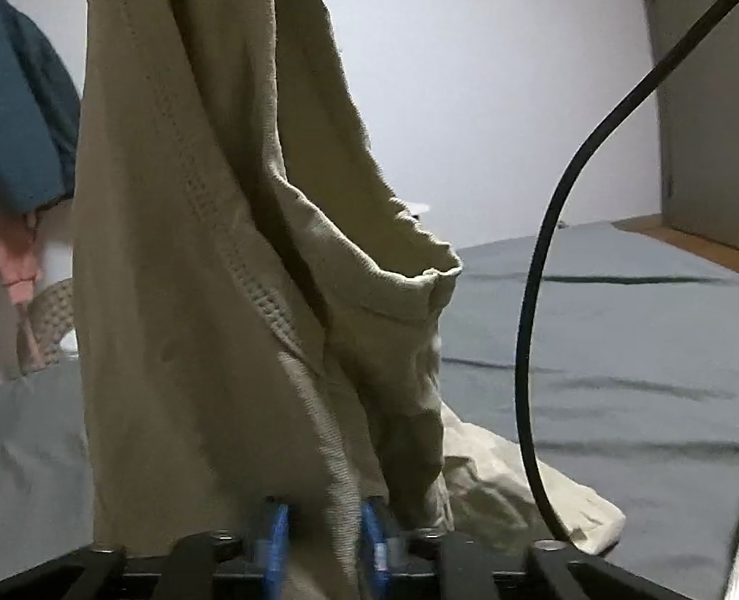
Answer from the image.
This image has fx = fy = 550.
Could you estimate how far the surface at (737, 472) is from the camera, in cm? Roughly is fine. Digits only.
30
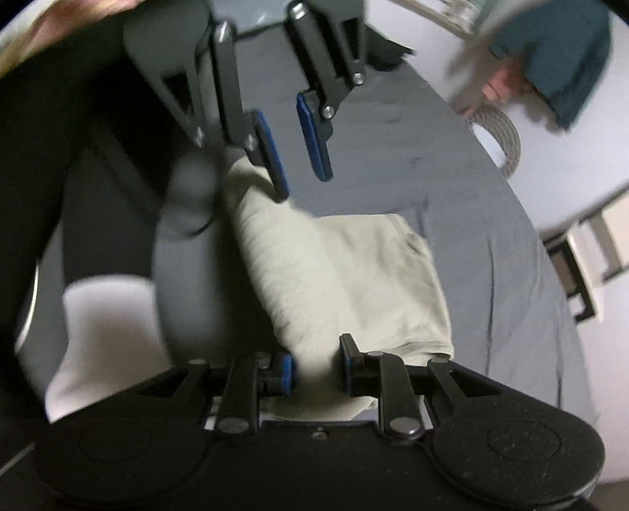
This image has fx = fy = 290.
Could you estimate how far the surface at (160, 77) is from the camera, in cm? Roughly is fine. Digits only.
9
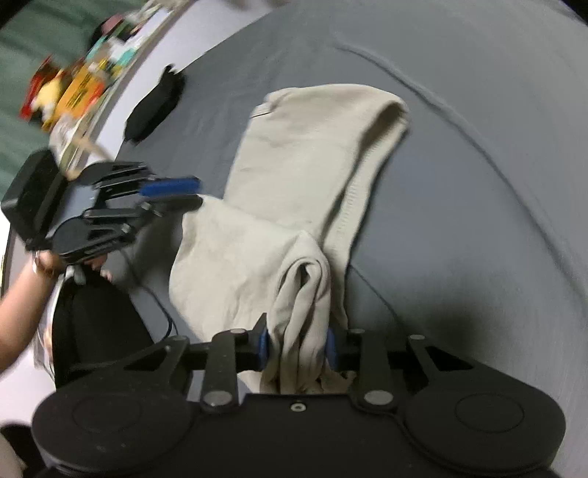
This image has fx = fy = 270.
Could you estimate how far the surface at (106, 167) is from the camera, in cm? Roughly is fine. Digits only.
22
